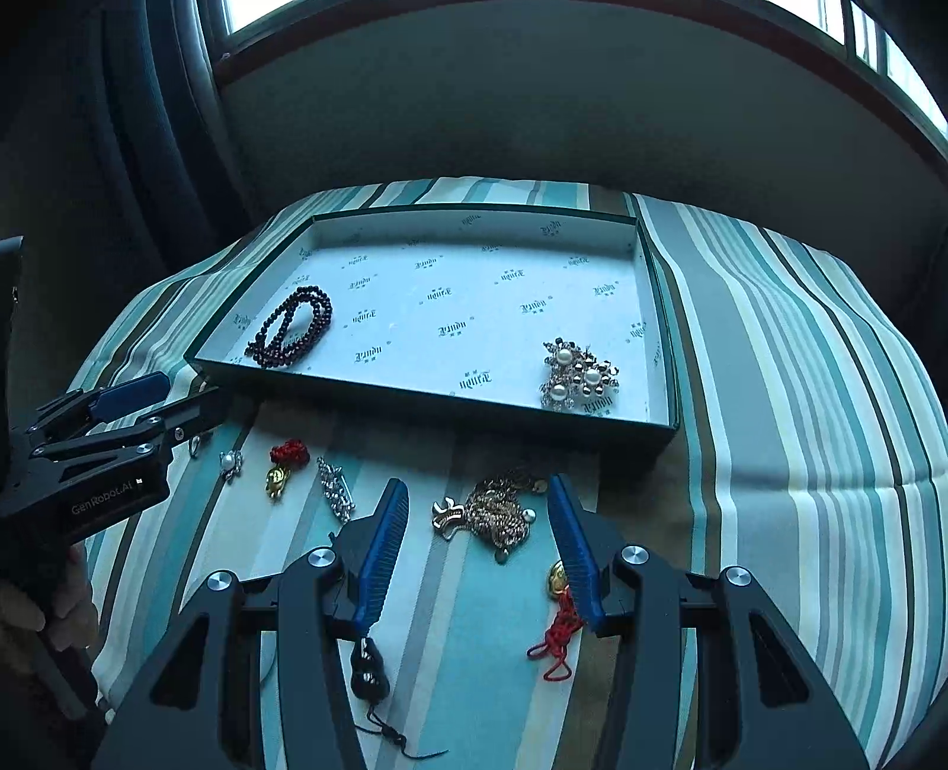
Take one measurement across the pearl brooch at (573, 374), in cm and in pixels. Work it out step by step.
Real span: about 3.9 cm
Opposite edges: (550, 372), (617, 379)
Apparent span = sqrt((617 - 550)^2 + (379 - 372)^2) = 67 px
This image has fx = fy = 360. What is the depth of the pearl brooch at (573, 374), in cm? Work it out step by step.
Distance = focal length * real span / apparent span = 360 * 3.9 / 67 = 21.0 cm
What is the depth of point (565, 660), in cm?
12.2
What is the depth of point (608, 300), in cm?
25.2
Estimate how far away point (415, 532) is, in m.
0.17
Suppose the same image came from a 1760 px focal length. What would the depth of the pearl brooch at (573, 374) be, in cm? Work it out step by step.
Distance = focal length * real span / apparent span = 1760 * 3.9 / 67 = 102.4 cm
